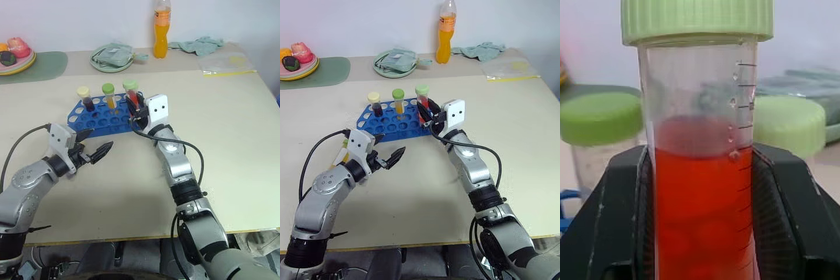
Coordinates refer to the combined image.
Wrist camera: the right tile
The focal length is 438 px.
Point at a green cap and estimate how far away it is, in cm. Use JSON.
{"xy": [699, 15], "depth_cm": 7.7}
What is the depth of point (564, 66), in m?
0.728
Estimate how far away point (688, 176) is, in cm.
9.0
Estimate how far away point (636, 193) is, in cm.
7.8
